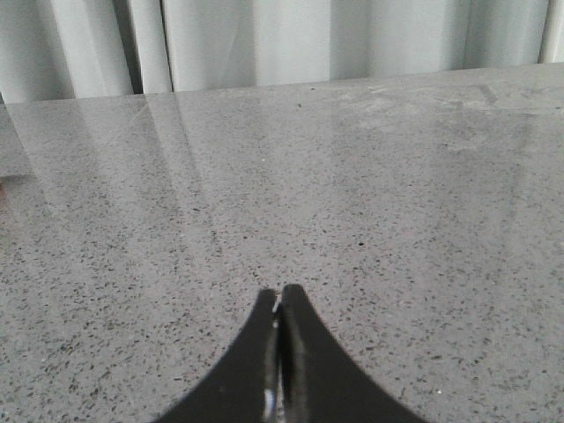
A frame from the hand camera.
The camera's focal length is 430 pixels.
The spot at pixel (302, 263) vs the spot at pixel (45, 224): is the first one farther from the camera? -> no
When you look at this picture and think about how far things are from the camera, which would you say is nearer, the spot at pixel (330, 96) or the spot at pixel (30, 303)? -> Pretty sure it's the spot at pixel (30, 303).
Which is closest to the camera between the spot at pixel (114, 260) and the spot at pixel (58, 390)? -> It's the spot at pixel (58, 390).
From this vantage point, how far off is the spot at pixel (61, 256)? -> I'd say 11 inches.
Any idea how far the spot at pixel (330, 96) is from the spot at pixel (114, 260)? -> roughly 15 inches
